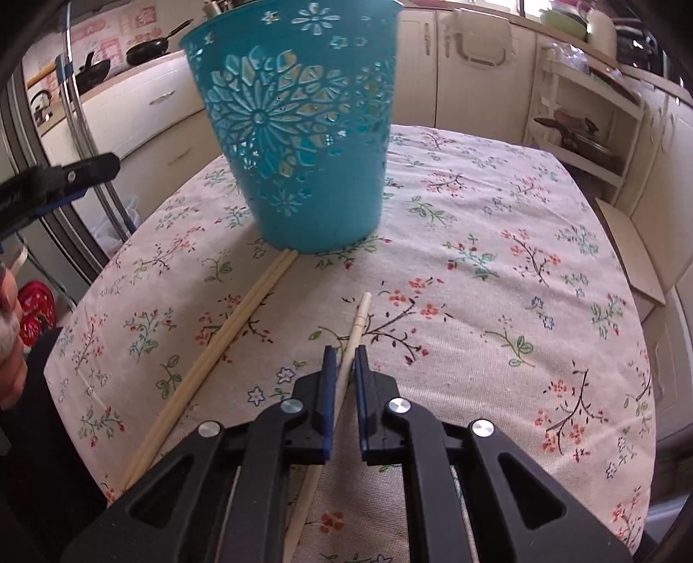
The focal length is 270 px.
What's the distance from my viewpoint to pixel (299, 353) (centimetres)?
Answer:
13.5
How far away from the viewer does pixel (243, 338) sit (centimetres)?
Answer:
14.3
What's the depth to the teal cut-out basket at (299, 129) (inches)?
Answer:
4.3
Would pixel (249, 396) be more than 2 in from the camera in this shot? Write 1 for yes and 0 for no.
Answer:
1
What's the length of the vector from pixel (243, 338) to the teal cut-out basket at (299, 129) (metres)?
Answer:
0.115
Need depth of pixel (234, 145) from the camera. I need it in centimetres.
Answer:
12.1
